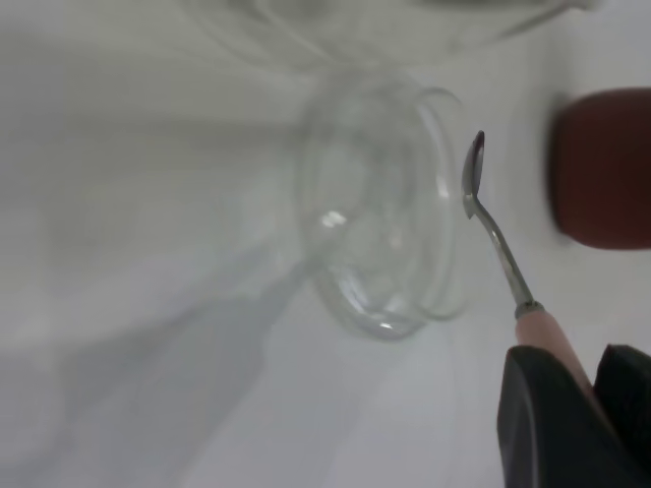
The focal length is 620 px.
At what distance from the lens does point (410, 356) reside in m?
0.240

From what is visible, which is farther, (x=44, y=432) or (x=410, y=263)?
(x=410, y=263)

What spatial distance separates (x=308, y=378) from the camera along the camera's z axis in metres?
0.191

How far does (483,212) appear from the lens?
29.0 cm

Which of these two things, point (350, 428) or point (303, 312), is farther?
point (350, 428)

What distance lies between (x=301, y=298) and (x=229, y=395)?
37 millimetres

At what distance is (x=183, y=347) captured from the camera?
15.1 cm

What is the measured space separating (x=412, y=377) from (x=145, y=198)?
5.49 inches

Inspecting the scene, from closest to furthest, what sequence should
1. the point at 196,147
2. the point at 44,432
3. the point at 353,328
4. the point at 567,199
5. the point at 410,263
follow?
the point at 44,432 < the point at 196,147 < the point at 353,328 < the point at 410,263 < the point at 567,199

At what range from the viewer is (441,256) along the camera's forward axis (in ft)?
0.848

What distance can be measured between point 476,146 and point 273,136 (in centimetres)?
13.6

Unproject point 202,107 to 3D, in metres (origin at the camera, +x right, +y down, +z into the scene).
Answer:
(-0.032, -0.035, 0.154)

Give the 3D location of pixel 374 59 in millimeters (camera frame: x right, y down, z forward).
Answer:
(14, -66, 213)

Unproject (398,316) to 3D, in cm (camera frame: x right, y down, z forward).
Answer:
(2.5, 2.4, 23.2)

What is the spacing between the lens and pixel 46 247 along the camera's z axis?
12.3 cm

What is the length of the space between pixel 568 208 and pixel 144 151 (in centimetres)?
27.6

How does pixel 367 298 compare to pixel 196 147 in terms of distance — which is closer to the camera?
pixel 196 147

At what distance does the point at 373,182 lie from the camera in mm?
215

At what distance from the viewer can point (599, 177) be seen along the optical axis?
33.4 centimetres

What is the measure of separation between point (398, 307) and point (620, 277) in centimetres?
34.7

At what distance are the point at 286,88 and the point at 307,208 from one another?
0.115 feet

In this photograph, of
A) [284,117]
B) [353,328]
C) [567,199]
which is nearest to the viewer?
[284,117]

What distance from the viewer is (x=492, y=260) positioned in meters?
0.302
